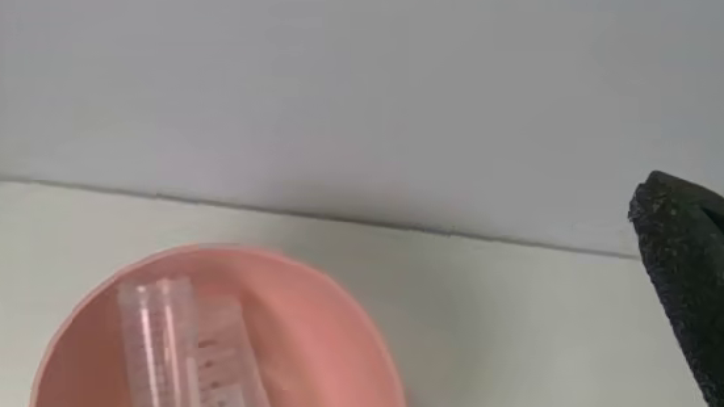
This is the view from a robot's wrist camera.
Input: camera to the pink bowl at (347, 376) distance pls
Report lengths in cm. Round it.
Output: 37 centimeters
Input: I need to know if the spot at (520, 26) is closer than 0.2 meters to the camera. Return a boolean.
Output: False
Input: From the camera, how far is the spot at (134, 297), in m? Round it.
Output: 0.36 meters
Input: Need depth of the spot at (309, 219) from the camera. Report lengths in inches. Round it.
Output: 18 inches
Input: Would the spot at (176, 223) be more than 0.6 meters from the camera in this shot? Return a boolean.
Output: False
